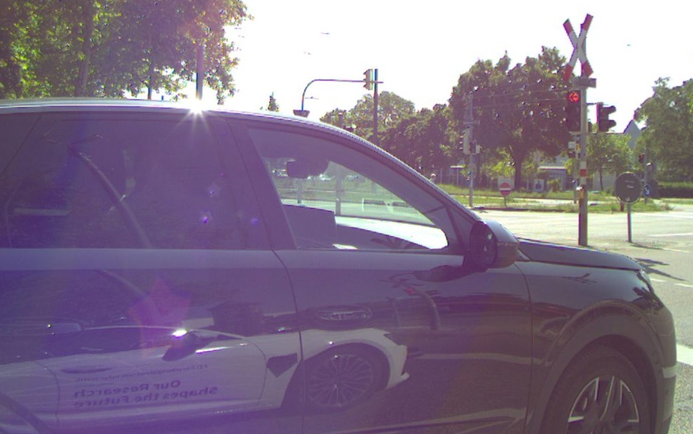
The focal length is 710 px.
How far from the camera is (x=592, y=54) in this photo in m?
15.0

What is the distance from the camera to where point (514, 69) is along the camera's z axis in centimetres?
6599

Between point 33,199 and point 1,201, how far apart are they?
0.12 meters

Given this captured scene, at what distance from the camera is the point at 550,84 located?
6826 centimetres

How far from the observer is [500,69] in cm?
6440

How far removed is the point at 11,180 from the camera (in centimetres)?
182

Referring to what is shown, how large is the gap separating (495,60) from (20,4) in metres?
48.2

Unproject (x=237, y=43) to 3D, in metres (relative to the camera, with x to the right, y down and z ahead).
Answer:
(-5.38, -8.13, 34.15)

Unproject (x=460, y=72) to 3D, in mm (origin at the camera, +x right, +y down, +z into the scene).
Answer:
(10140, -12896, 68025)

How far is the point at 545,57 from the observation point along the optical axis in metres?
68.3

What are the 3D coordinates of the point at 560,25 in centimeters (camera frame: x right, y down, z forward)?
(429, -381, 1545)

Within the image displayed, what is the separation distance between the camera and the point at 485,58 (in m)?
69.1

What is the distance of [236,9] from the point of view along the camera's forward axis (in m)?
25.7

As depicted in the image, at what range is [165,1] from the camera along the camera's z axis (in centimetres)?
1989
